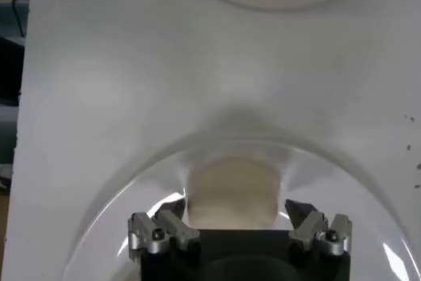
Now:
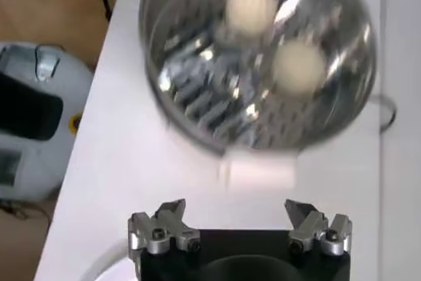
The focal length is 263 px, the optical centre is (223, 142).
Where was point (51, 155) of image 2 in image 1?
hidden
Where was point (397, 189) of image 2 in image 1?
out of view
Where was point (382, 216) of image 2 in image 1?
out of view
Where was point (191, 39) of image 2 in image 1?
out of view
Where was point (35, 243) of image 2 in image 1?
hidden
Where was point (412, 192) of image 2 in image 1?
out of view
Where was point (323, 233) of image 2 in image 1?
on the gripper
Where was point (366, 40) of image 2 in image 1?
out of view
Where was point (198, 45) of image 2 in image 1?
out of view
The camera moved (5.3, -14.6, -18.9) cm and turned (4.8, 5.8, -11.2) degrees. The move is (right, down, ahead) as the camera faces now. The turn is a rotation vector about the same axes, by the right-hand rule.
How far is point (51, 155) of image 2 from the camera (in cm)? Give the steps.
In image 1: hidden, so can't triangulate
Depth ~ 90.8 cm
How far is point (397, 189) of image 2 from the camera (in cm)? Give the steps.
In image 1: out of view, so can't triangulate
Depth ~ 54.0 cm
